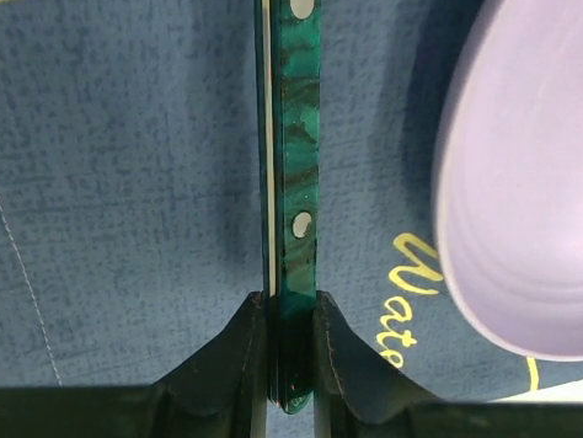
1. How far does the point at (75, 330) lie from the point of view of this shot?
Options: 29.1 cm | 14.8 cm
14.8 cm
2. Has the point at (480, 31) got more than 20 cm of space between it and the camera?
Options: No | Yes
No
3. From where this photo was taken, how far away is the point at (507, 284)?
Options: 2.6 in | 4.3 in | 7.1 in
7.1 in
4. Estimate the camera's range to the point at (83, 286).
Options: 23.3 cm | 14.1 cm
14.1 cm
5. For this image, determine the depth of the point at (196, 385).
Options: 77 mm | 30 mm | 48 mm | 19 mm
77 mm
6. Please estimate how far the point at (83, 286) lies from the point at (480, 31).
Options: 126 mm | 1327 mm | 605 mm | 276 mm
126 mm
